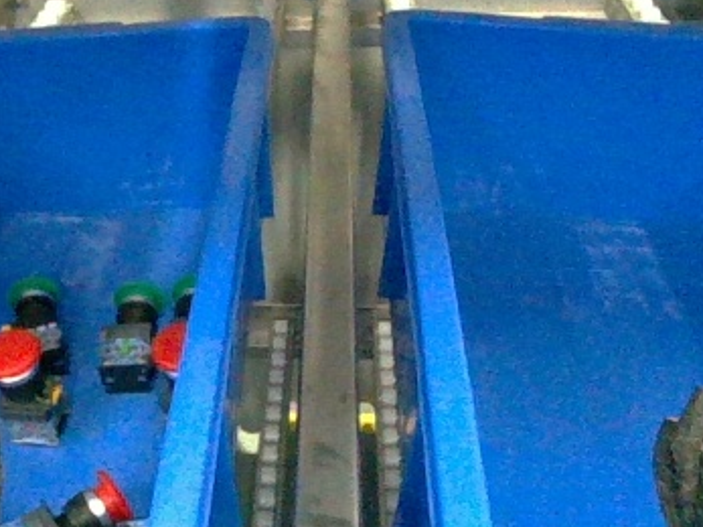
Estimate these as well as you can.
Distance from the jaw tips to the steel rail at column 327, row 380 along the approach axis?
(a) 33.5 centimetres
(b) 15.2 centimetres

a

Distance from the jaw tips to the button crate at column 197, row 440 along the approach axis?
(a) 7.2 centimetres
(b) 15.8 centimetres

b

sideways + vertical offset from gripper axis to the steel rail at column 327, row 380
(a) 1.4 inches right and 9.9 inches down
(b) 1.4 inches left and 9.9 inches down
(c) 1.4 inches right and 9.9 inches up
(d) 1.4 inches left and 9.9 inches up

a

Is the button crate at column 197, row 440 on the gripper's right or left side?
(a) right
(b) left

b

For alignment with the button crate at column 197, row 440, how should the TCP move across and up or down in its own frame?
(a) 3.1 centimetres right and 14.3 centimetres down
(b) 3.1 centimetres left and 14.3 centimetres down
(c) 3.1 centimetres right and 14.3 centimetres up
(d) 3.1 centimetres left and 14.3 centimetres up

b

